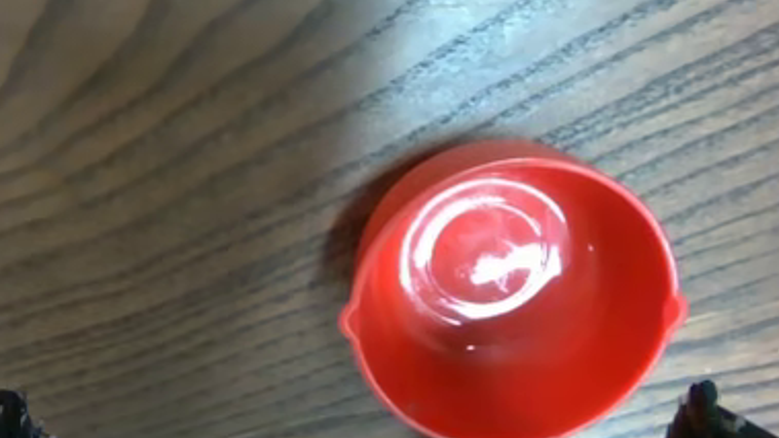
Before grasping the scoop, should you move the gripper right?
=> Yes
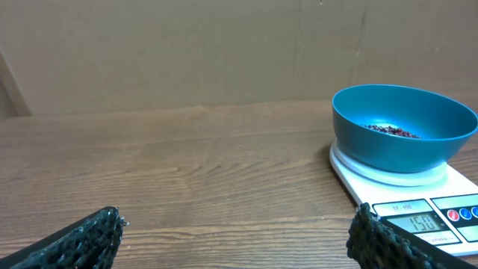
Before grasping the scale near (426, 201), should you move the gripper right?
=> Yes
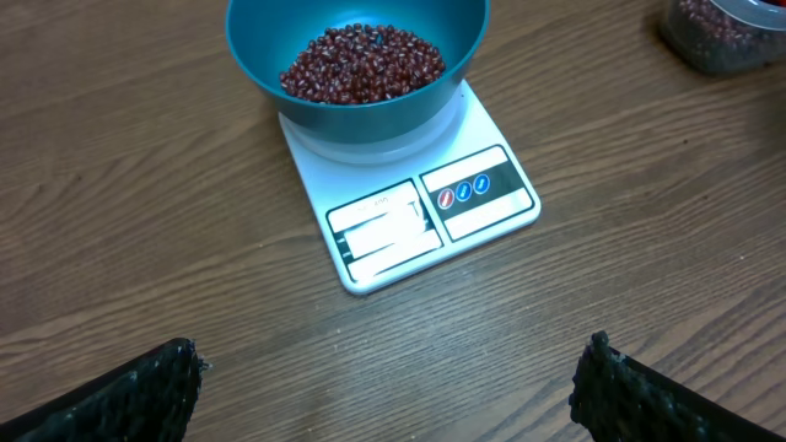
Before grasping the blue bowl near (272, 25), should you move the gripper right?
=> No
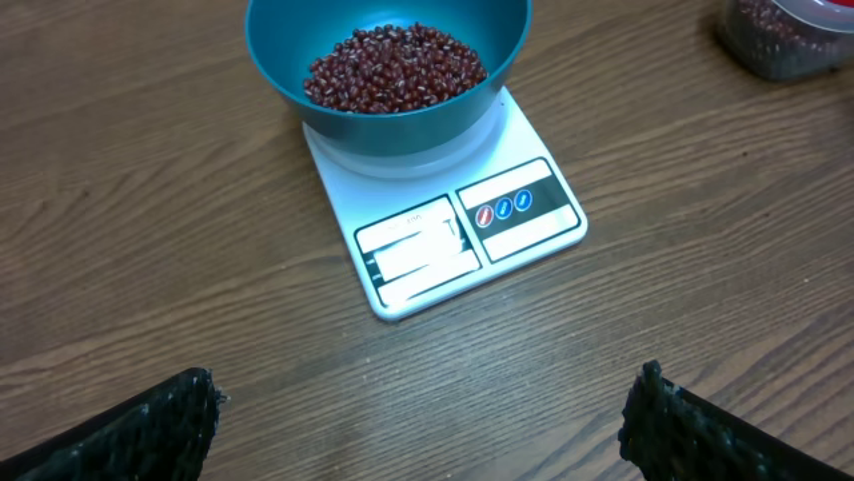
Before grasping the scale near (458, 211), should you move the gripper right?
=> Yes
